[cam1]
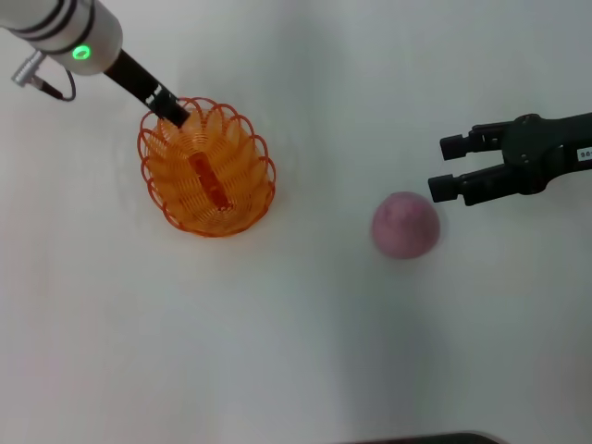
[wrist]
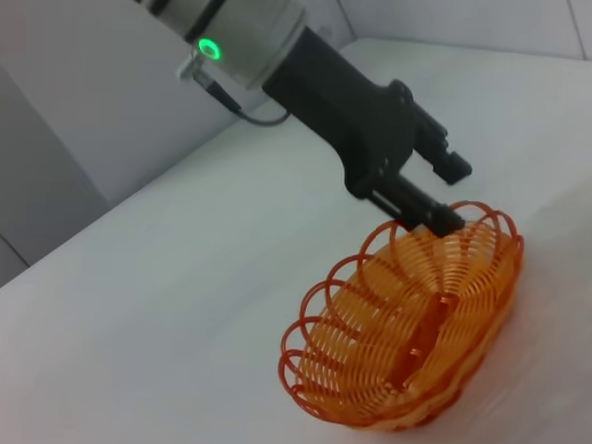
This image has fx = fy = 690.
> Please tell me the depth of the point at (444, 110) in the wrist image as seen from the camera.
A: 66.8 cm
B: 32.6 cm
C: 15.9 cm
A: 66.8 cm
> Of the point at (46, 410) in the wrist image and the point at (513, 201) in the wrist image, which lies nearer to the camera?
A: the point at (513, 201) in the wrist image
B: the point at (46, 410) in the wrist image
A: the point at (513, 201) in the wrist image
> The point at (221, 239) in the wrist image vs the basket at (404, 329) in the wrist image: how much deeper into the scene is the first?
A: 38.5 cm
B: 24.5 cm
B: 24.5 cm
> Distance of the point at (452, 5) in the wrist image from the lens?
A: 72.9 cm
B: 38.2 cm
A: 72.9 cm
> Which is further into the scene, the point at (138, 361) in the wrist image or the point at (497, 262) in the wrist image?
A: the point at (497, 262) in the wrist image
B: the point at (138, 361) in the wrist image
B: the point at (138, 361) in the wrist image
